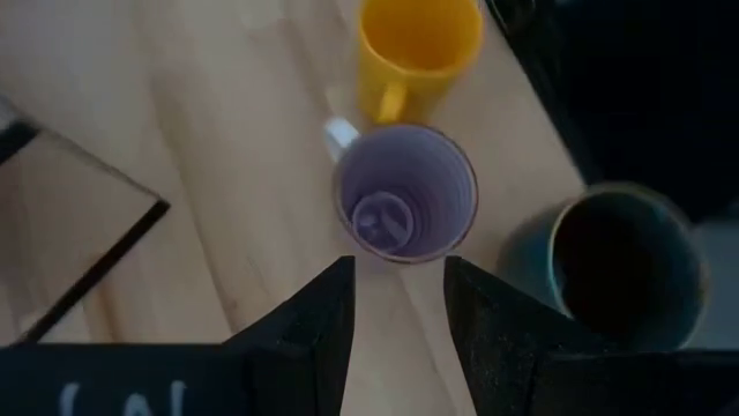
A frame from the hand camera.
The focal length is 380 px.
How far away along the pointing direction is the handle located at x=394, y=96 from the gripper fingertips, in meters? Around 0.17 m
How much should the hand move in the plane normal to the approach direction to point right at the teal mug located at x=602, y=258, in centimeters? 17 cm right and 8 cm down
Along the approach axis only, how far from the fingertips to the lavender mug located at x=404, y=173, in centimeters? Around 16 cm
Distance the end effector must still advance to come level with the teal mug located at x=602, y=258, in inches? Around 6 in
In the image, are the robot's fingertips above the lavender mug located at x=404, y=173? No
